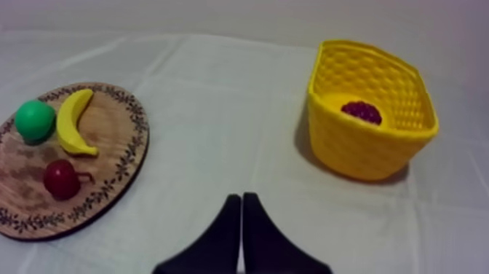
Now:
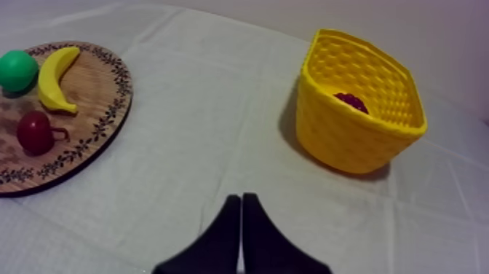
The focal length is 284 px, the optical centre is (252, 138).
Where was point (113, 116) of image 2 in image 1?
[133, 154]
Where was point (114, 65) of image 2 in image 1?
[128, 102]
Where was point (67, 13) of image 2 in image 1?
[75, 53]
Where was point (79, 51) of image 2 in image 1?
[92, 92]
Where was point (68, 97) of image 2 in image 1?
[87, 139]
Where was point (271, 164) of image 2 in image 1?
[290, 182]
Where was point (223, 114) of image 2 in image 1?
[239, 138]
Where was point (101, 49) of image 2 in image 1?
[113, 87]
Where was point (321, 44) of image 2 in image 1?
[326, 55]
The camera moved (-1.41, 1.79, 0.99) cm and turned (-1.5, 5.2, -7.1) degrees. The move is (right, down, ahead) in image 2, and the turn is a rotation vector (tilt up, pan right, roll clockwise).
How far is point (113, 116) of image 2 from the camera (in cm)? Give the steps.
In image 1: (133, 154)
Lens distortion: too large to triangulate
Estimated depth ≈ 31.6 cm
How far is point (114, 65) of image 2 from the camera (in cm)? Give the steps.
In image 1: (128, 102)
Lens distortion: too large to triangulate
Estimated depth ≈ 38.0 cm
